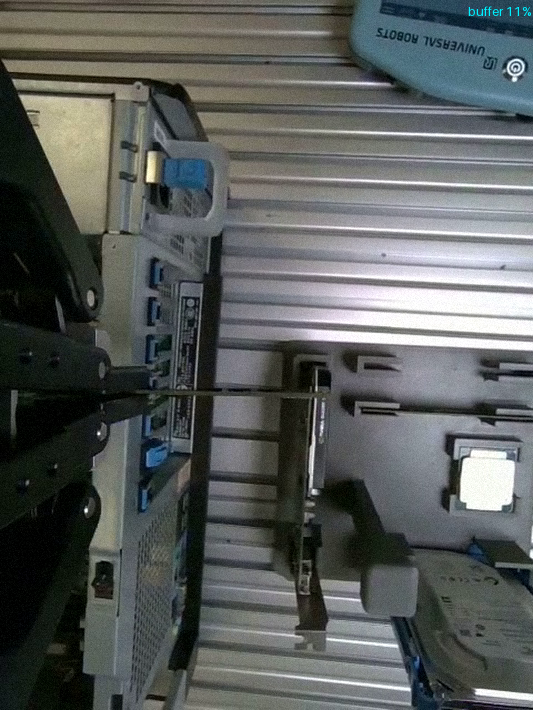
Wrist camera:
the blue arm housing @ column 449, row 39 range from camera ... 31.3 centimetres
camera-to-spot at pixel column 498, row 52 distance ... 31.1 centimetres
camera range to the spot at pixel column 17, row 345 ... 7.3 centimetres
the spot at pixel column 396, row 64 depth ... 31.9 centimetres
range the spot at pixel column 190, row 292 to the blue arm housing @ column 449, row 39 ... 26.8 centimetres
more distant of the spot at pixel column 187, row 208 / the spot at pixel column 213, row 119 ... the spot at pixel column 213, row 119
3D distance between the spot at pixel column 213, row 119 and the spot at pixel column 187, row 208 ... 13.8 centimetres
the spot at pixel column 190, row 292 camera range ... 36.1 centimetres
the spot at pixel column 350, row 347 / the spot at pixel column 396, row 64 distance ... 21.6 centimetres
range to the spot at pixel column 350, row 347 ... 36.8 centimetres
